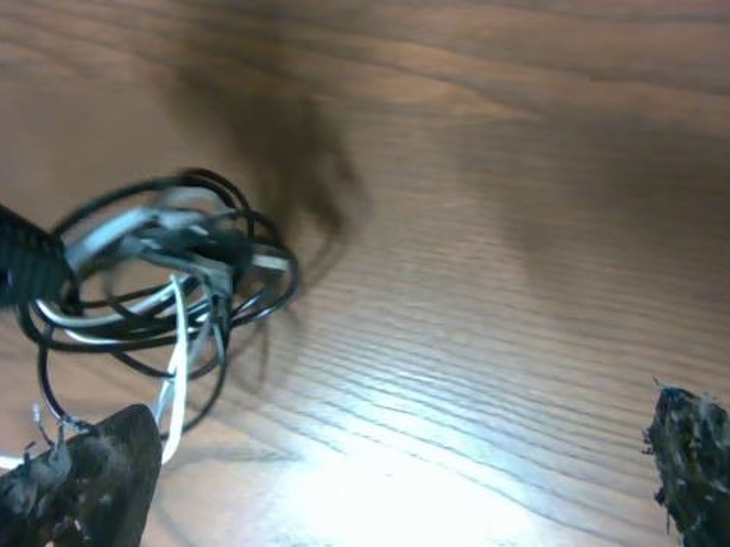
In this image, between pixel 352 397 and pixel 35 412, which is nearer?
pixel 352 397

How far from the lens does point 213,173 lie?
0.27m

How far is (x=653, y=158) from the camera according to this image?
0.20 metres

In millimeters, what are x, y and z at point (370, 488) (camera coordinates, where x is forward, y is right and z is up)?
(230, 3, -101)

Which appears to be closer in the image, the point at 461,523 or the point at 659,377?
the point at 659,377

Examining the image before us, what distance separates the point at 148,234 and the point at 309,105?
115mm

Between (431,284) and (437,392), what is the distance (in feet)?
0.16

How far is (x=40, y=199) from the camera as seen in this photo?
321 mm

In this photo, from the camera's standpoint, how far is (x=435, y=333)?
0.736 ft

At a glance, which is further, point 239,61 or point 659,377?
point 239,61

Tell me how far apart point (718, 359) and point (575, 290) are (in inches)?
2.30

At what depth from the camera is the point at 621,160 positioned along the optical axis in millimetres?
200

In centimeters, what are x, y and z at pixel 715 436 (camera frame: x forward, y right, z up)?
(7.5, 5.6, -2.6)

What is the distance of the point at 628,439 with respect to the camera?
19.3cm

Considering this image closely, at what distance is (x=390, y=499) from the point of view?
227mm

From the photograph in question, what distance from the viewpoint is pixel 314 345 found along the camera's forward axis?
0.25 m

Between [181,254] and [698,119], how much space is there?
21.1 centimetres
